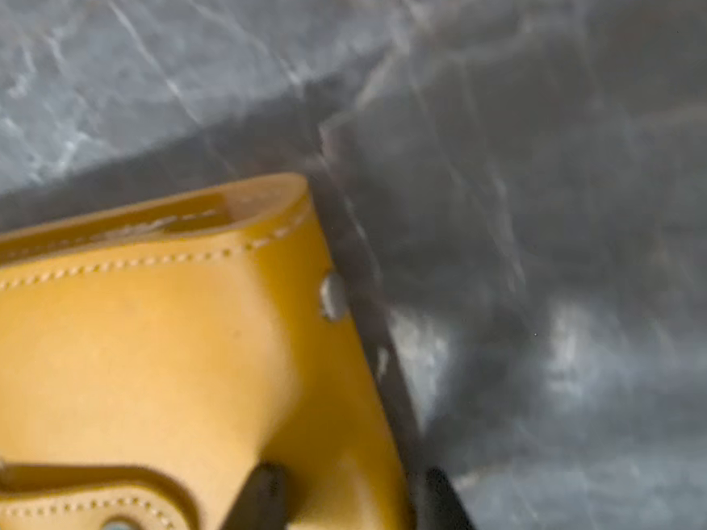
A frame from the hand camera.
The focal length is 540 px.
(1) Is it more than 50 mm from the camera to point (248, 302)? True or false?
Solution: True
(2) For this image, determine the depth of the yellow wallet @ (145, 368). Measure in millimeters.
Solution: 86 mm
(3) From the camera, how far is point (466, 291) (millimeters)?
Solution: 86 mm
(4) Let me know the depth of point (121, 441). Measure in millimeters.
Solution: 95 mm
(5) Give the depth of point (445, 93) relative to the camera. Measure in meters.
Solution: 0.071 m
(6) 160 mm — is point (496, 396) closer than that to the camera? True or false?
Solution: True
